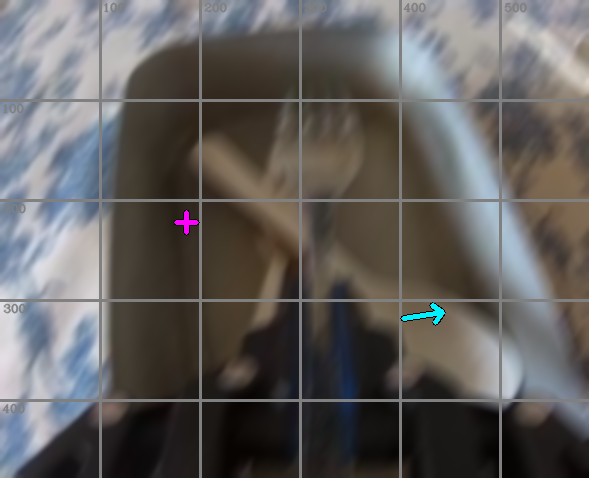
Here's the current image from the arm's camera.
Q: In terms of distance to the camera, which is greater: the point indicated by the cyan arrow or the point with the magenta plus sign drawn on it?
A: the point with the magenta plus sign drawn on it
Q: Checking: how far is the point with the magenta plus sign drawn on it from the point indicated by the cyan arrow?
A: about 109 millimetres
